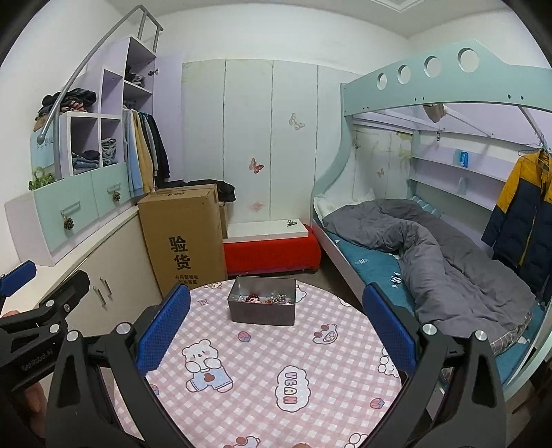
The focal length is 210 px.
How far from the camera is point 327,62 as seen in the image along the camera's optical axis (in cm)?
148.3

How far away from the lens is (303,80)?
60.05 inches

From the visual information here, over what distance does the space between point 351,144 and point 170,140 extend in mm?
1563

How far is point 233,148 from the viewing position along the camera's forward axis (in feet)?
5.479

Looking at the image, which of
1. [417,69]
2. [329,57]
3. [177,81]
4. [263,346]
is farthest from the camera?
[329,57]

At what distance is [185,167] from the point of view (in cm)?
165.5

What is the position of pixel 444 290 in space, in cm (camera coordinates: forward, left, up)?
(62.8, -68.4, -26.6)

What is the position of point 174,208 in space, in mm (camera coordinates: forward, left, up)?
(1058, 545, 86)

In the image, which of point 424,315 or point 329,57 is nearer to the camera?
point 424,315

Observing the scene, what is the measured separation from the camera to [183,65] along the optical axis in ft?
4.329

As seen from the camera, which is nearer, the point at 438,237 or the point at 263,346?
the point at 263,346

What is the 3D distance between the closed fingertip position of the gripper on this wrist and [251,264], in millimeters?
1570

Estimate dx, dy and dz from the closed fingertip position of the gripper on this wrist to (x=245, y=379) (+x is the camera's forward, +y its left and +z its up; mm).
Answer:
(179, 55, -243)

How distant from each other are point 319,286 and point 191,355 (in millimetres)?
1420

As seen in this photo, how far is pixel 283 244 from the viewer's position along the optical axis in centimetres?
164.4

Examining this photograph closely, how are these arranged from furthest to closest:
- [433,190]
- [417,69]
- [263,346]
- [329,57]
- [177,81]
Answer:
[433,190] > [329,57] > [177,81] > [417,69] > [263,346]

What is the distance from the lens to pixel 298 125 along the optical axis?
1675mm

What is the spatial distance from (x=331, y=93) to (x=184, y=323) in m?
1.948

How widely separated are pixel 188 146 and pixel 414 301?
6.150ft

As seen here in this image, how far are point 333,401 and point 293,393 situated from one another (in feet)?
0.237

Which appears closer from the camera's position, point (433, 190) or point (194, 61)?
point (194, 61)

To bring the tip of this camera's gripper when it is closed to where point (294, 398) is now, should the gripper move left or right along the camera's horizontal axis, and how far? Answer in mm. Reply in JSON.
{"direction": "right", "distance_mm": 31}

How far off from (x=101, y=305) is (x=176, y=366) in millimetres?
628

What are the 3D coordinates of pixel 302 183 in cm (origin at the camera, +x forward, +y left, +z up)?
(186.3, -23.8, 36.5)

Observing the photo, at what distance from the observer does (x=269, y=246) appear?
1.632m

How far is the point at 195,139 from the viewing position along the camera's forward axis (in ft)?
5.202

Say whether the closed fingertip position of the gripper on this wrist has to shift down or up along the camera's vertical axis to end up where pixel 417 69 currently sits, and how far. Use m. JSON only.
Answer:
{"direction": "up", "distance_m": 0.834}
